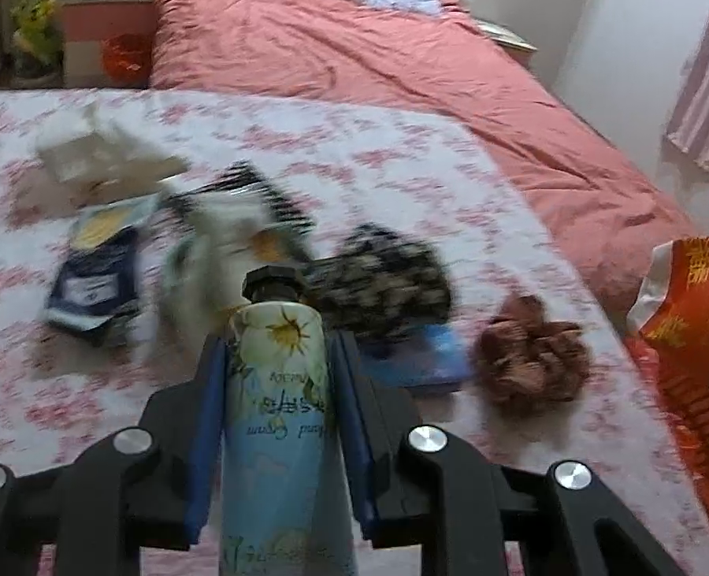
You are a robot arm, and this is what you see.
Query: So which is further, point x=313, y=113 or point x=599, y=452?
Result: point x=313, y=113
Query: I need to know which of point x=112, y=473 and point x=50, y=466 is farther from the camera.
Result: point x=50, y=466
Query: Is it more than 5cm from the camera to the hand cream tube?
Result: yep
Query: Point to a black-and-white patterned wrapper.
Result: x=384, y=291
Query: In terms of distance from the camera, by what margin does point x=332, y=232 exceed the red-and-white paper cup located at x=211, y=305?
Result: I can't spot any red-and-white paper cup.
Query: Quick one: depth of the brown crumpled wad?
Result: 28cm
